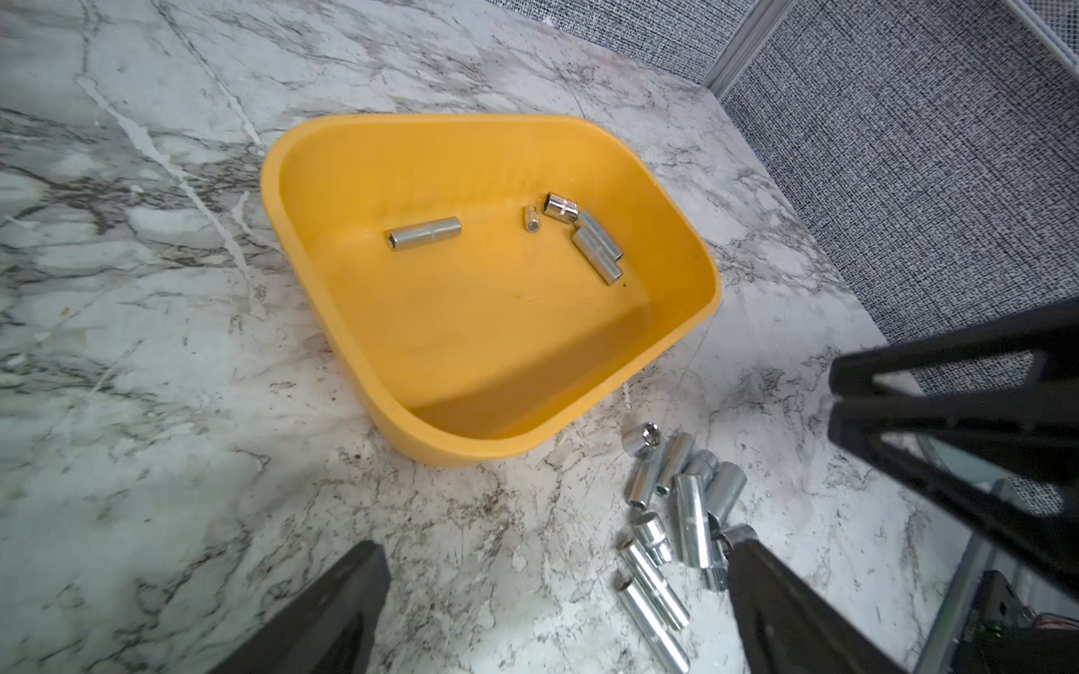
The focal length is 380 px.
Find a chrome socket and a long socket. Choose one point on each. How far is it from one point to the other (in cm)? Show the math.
Chrome socket: at (417, 235), depth ~ 21.9 cm
Long socket: at (669, 605), depth ~ 19.1 cm
Gap across the image ~ 22.7 cm
Depth gap = 21.9 - 19.1 = 2.8 cm
Total distance = sqrt(gap across the image**2 + depth gap**2) = sqrt(22.7**2 + 2.8**2) = 22.9 cm
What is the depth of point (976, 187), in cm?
46.5
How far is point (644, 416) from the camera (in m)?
0.250
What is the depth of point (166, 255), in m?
0.165
